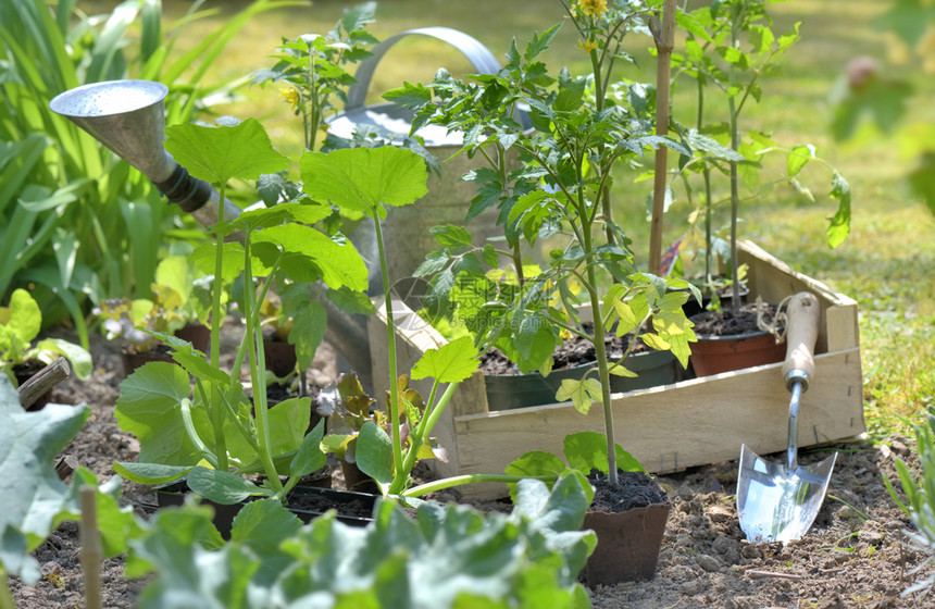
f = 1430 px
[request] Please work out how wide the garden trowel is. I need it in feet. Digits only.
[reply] 0.3
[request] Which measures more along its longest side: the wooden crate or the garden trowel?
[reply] wooden crate
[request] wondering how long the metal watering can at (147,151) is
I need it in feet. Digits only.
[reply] 1.6
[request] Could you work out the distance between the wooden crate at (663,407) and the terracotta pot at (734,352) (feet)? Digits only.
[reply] 0.5
